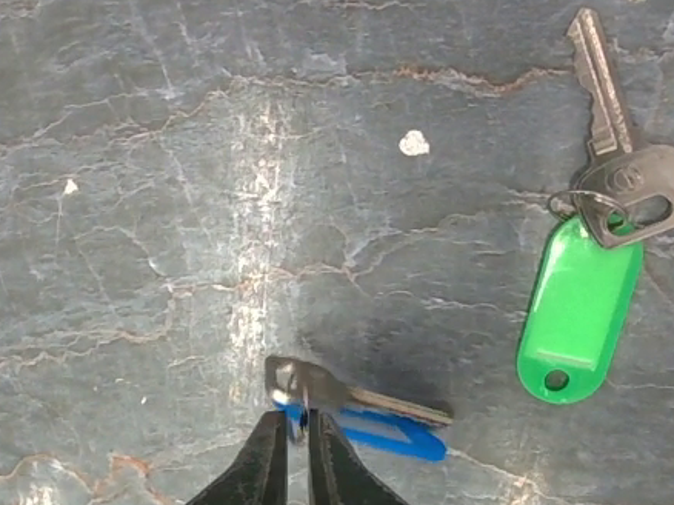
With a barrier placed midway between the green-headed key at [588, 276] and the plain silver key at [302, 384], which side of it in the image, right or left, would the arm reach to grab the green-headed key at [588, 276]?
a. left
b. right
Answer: b.
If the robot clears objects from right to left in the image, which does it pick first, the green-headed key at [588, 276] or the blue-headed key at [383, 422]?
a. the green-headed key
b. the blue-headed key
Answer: a.
